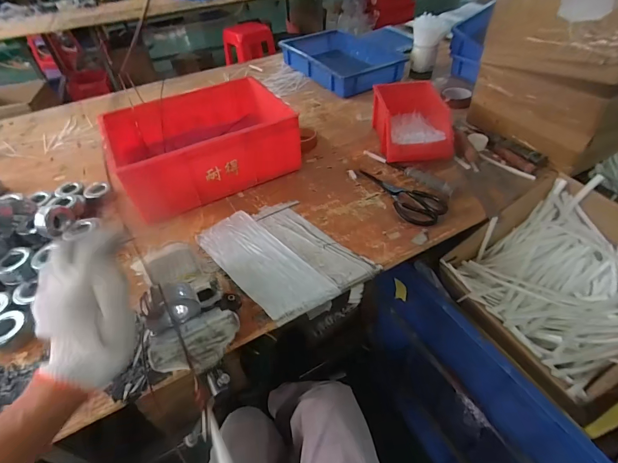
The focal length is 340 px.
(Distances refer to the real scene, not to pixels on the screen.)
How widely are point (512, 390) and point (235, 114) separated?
933 millimetres

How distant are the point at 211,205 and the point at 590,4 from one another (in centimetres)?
83.2

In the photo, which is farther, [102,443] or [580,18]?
[102,443]

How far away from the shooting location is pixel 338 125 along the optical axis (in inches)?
40.64

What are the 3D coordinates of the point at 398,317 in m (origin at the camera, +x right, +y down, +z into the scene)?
(0.223, 0.213, 0.852)

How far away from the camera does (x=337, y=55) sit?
1362 millimetres

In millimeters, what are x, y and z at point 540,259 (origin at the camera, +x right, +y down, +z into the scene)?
(495, 60, 734)

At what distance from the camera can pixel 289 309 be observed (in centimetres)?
56.8

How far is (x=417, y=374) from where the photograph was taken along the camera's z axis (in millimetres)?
898

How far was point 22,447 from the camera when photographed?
0.937 feet

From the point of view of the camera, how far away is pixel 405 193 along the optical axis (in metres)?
0.755

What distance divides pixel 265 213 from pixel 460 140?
0.525 m

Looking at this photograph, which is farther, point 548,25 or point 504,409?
point 548,25

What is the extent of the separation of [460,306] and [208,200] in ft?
1.959

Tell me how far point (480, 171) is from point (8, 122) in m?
1.561

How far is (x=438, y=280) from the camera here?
2.471 feet

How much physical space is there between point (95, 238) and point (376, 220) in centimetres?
51.4

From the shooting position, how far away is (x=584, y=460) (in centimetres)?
49.6

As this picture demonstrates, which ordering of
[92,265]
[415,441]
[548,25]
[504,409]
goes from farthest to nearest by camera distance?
1. [415,441]
2. [548,25]
3. [504,409]
4. [92,265]

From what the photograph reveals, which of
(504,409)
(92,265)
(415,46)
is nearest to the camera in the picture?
(92,265)

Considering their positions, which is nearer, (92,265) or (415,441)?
(92,265)

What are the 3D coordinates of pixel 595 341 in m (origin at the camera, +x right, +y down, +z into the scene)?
(0.536, 0.206, 0.640)

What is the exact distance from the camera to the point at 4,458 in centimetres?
27.5
